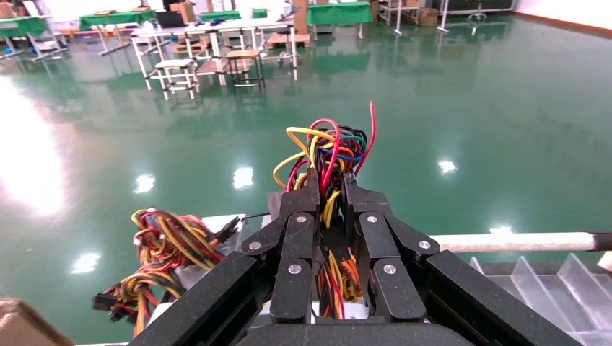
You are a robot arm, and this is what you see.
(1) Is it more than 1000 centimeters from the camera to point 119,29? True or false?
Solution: False.
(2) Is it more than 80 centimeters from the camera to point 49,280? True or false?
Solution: True.
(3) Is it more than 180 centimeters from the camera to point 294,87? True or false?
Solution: True.
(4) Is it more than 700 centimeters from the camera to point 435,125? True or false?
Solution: False.
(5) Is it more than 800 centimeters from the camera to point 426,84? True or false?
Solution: False.
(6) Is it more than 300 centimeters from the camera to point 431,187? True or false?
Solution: False.
